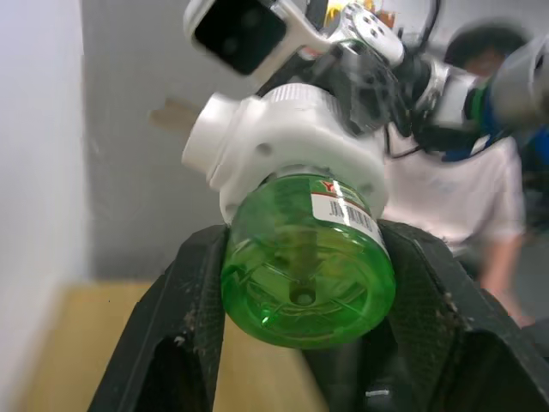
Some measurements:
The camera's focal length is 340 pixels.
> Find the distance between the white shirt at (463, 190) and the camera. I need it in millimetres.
935 millimetres
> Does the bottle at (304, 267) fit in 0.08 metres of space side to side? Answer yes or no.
yes
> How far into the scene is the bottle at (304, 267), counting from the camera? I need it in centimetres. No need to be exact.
8 centimetres
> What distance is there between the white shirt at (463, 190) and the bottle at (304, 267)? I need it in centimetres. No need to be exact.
101 centimetres
